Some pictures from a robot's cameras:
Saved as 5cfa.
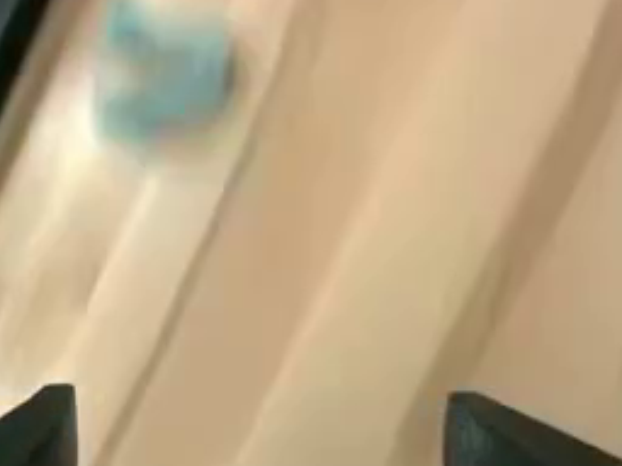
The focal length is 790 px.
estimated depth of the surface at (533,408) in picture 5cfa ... 27.2 centimeters
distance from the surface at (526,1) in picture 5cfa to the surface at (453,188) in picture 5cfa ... 7.7 centimeters
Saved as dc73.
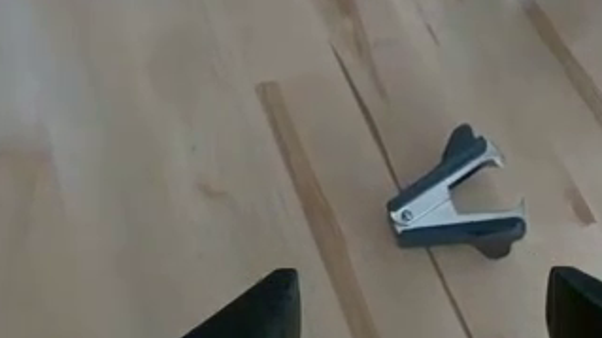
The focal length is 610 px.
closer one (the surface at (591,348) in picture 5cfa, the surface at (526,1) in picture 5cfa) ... The surface at (591,348) in picture 5cfa
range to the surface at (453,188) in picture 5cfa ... 30.7 centimeters
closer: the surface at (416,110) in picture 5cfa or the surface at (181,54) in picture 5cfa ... The surface at (416,110) in picture 5cfa
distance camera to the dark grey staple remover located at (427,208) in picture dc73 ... 25.0 centimeters
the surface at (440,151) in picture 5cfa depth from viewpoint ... 31.3 centimeters
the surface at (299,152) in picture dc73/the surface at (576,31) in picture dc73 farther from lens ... The surface at (576,31) in picture dc73
